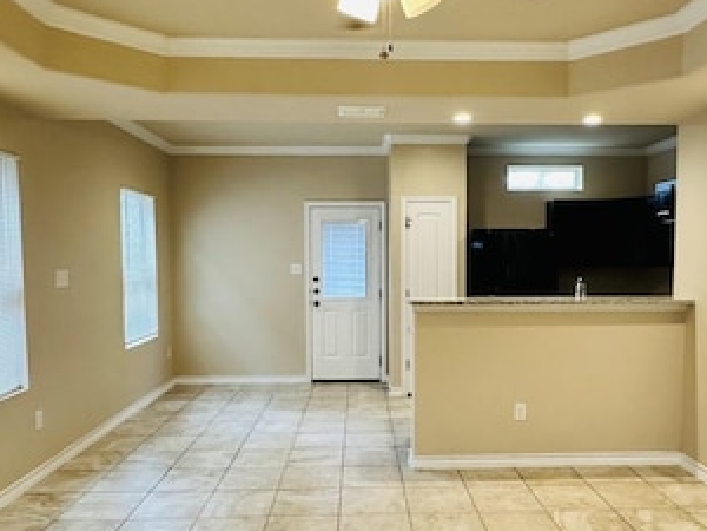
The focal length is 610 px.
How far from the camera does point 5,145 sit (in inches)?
145

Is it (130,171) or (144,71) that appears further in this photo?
(130,171)

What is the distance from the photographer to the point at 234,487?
12.1 feet

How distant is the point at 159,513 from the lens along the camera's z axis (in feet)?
10.9

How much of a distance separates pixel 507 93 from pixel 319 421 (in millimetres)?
3082

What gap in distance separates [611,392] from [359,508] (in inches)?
73.6

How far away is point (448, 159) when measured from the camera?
19.7 feet

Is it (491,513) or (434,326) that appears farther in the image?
(434,326)

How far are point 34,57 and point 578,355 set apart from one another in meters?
3.51

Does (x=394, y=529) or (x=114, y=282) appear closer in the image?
(x=394, y=529)

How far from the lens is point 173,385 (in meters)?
6.58

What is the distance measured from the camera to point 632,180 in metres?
6.69

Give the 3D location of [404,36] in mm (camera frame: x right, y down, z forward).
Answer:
(291, -1242, 3406)

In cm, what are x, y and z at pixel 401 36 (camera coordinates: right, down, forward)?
(28, -124, 340)

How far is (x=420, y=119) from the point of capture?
413 cm

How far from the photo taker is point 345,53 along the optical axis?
351cm

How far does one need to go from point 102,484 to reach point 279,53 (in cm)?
280

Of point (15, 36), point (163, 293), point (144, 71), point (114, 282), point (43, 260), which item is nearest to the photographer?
point (15, 36)

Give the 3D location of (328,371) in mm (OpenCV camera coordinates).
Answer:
(-252, 1191, 6718)

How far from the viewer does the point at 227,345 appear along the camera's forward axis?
675 cm

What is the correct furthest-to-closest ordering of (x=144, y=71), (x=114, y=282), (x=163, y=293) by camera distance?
(x=163, y=293) → (x=114, y=282) → (x=144, y=71)

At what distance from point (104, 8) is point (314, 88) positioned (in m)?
1.11

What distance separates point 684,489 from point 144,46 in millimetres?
4006
